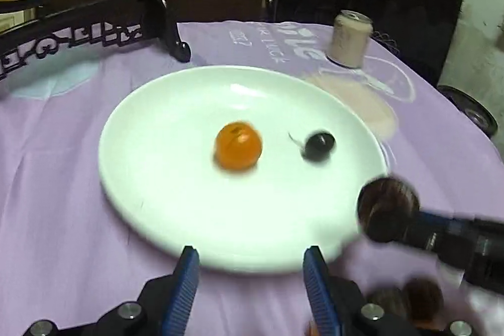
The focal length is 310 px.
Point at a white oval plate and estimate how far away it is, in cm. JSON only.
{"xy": [256, 219], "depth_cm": 23.7}
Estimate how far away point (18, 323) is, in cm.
14.8
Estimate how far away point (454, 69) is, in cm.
129.6
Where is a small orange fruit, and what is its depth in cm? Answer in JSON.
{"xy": [237, 148], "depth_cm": 25.3}
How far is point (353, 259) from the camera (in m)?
0.230
